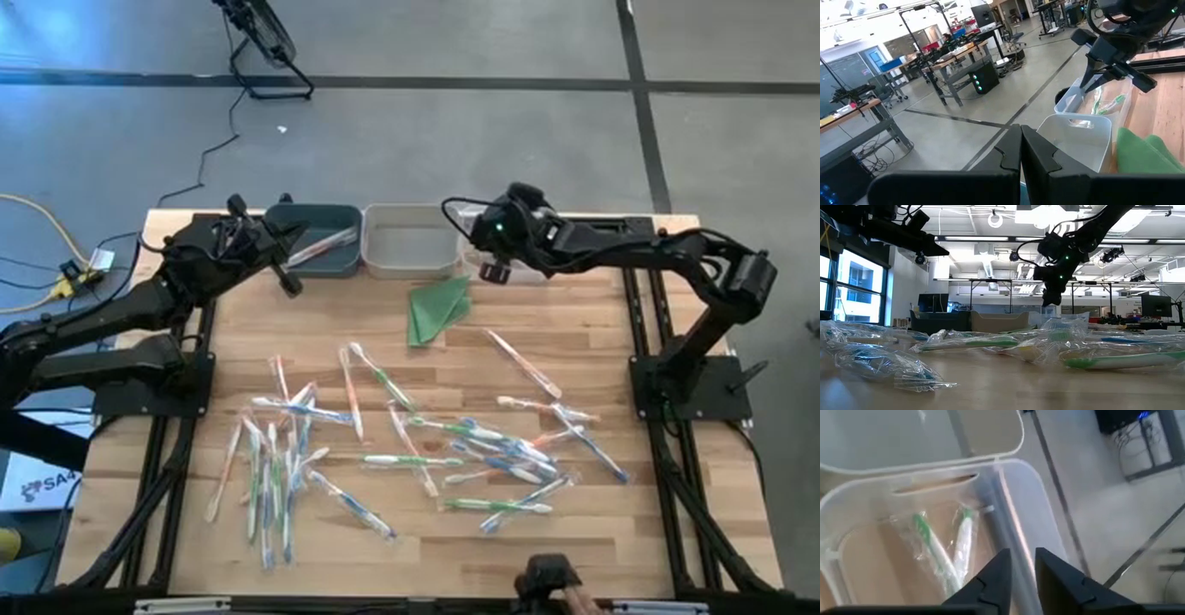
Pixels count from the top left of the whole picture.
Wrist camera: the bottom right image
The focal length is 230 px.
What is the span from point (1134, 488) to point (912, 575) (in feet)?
9.828

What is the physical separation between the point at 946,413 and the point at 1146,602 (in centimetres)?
284.4

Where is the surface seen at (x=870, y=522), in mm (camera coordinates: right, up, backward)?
(-99, -8, -168)

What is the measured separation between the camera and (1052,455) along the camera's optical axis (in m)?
1.786

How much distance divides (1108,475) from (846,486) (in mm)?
2537

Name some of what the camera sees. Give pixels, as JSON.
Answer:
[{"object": "clear bin", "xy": [825, 542]}]

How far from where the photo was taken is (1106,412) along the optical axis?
234.0 cm

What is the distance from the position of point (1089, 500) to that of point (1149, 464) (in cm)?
155.4

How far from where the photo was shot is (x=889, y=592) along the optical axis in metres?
0.166

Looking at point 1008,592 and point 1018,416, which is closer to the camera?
point 1008,592

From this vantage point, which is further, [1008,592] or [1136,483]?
[1136,483]

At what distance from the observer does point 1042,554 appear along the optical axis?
0.094 metres

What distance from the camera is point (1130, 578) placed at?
220.8 cm

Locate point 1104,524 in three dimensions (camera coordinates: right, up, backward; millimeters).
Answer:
(957, -111, -2090)

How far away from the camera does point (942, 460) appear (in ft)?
0.687

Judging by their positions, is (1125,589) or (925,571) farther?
(1125,589)

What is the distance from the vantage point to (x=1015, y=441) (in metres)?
0.170

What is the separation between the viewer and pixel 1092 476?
2.107 meters
